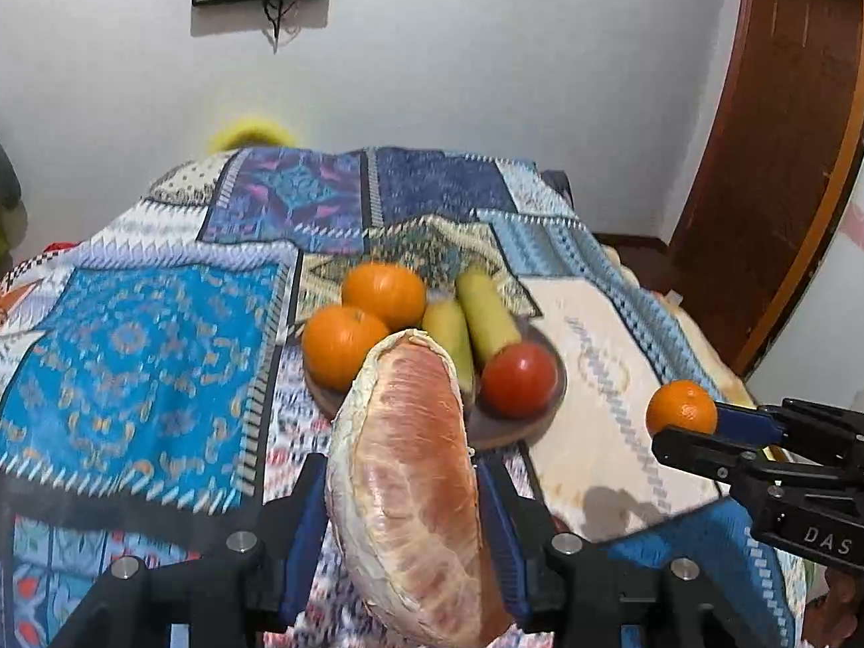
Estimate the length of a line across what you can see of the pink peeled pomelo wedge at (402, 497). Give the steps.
Physical size ≈ 4.0 cm
Opposite edges: (328, 514), (476, 482)
Size in pixels = √((476 - 328)² + (514 - 482)²) = 151 px
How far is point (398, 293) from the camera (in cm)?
30.4
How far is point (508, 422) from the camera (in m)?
0.259
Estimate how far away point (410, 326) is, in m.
0.314
